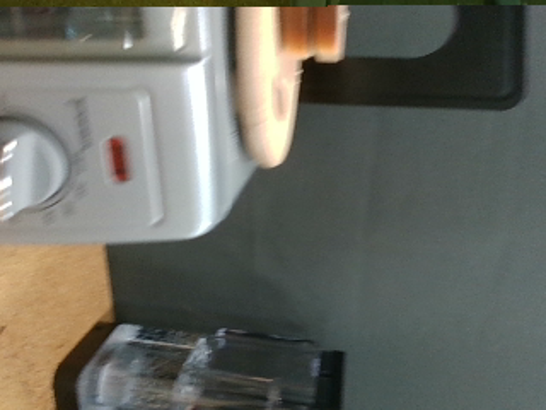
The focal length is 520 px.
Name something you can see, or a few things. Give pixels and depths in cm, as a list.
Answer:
- red lamp (120, 158): 21.2 cm

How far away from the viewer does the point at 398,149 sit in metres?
0.526

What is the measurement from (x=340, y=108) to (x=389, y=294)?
223 millimetres

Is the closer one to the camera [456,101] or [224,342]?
[456,101]

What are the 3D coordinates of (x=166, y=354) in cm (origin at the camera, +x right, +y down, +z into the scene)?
(-13.5, 17.8, 61.6)

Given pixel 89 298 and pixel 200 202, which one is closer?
pixel 200 202

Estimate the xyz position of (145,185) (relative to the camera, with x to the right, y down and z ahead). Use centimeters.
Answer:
(-5.6, -0.7, 21.7)

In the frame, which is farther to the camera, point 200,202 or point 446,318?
point 446,318

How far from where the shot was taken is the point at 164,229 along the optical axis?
0.741 ft

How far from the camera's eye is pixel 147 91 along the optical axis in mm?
205

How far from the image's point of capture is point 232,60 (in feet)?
0.758

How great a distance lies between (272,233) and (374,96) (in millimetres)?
294

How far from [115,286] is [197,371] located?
0.529ft

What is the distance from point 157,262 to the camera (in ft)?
2.127

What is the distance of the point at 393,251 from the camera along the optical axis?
0.571m

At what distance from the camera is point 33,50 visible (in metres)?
0.200

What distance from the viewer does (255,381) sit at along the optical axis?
1.975 ft

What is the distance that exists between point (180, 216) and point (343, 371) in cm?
40.4
